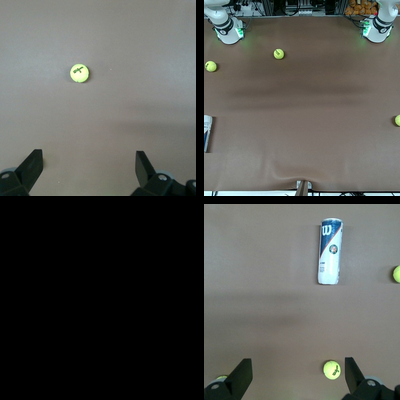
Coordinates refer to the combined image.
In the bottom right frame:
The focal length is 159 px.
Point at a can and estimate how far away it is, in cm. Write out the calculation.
Pixel: (330, 255)
Edge pixels: (328, 284), (332, 218)
Size in pixels = sqrt((332 - 328)^2 + (284 - 218)^2) = 66 px
True size: about 20.6 cm
Distance = focal length * true size / size in pixels = 159 * 20.6 / 66 = 49.6 cm
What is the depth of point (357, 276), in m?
0.600
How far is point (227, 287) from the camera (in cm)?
61.8
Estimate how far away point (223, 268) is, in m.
0.606
